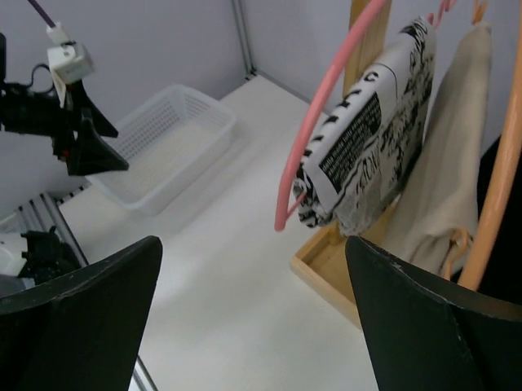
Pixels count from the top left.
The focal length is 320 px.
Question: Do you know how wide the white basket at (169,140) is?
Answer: 34.9 cm.

